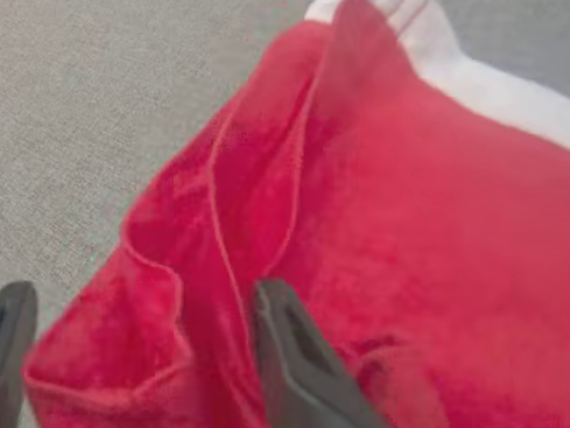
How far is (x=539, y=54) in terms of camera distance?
0.217 m

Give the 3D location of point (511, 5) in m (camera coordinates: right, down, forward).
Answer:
(0.079, -0.075, 0.236)

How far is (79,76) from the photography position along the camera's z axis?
0.864 feet

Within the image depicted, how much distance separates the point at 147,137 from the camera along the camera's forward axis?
23.0 cm

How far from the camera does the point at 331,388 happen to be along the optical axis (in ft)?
0.278

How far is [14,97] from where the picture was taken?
26.7 cm

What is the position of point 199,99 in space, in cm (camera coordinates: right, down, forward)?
(-3.5, -4.7, 23.6)

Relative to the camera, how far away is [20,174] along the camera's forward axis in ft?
0.764

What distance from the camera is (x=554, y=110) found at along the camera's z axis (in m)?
0.200

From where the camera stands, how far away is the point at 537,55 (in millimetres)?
218

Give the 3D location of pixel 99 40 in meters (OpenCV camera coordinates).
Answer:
(-0.092, -0.087, 0.278)

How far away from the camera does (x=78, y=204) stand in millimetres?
216
